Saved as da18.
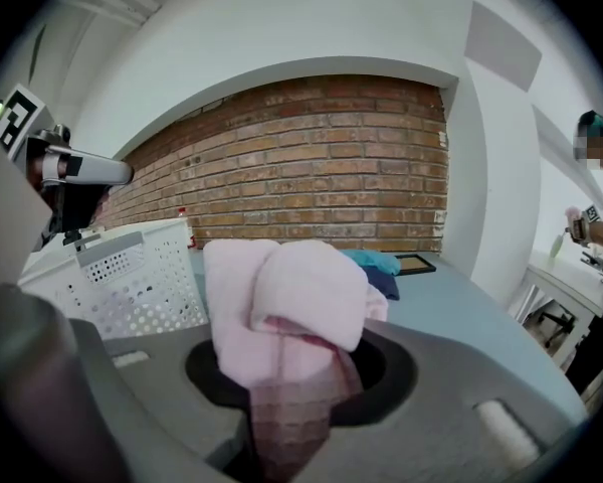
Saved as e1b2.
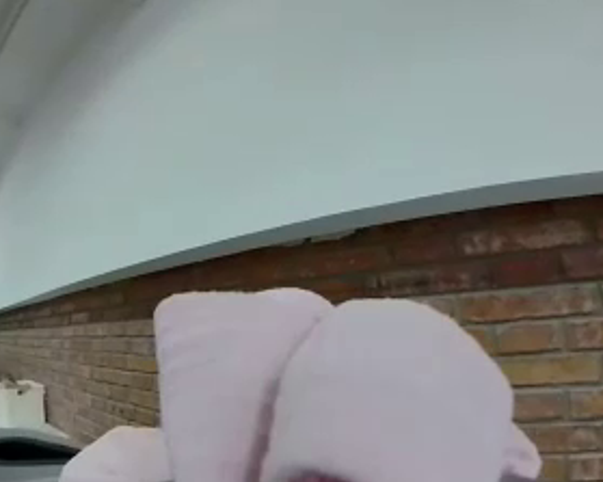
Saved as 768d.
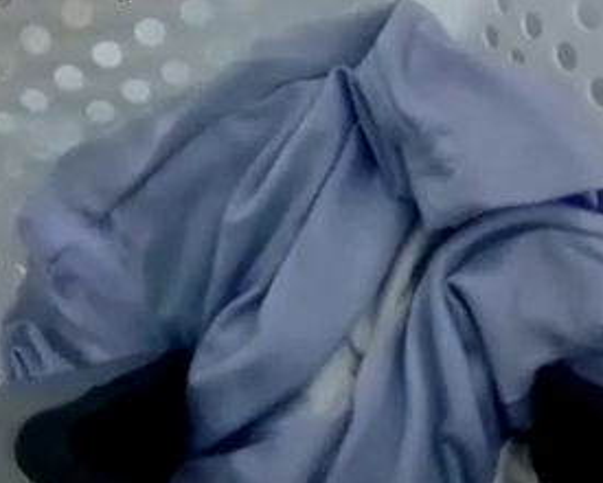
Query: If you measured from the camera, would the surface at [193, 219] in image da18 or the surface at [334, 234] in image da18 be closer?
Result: surface at [334, 234] in image da18
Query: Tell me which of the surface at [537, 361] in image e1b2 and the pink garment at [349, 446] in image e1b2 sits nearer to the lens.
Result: pink garment at [349, 446] in image e1b2
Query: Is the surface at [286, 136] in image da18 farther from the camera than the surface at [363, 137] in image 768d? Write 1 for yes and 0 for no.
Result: 1
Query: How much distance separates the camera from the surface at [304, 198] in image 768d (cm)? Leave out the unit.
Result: 8.2
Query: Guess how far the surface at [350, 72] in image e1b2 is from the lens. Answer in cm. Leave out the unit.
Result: 59.1
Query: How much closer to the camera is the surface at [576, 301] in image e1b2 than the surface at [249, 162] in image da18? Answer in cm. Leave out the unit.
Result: 13.2
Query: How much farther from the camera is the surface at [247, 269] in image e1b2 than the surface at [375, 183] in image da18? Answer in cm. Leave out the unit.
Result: 31.6
